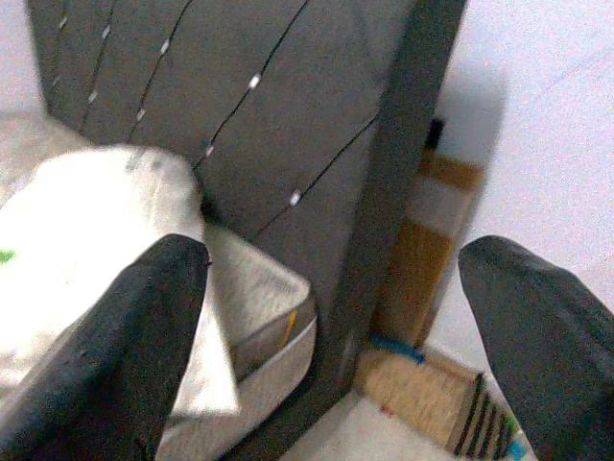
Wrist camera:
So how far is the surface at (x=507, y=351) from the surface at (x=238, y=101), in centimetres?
About 73.3 cm.
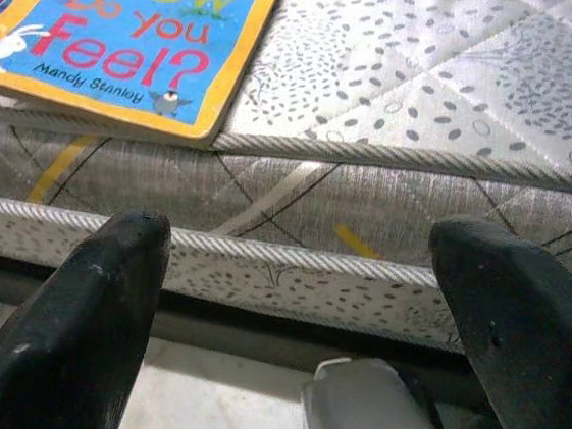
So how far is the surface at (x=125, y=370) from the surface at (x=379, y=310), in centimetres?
About 25.2 cm.
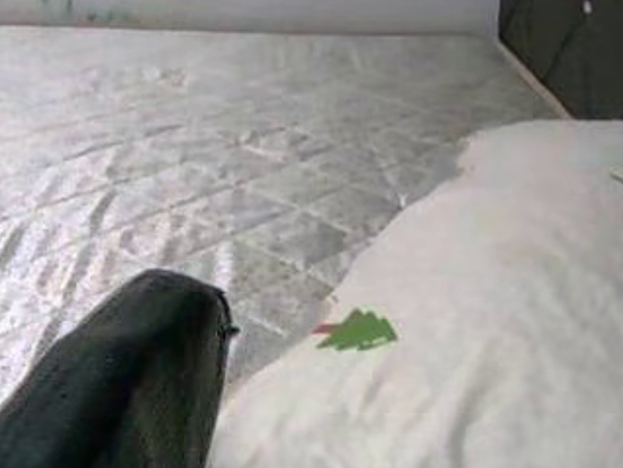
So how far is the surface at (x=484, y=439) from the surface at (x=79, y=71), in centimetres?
About 106.7 cm.
